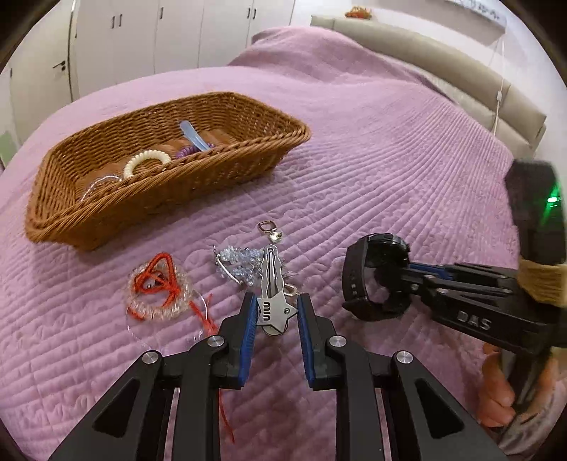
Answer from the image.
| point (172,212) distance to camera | 19 centimetres |
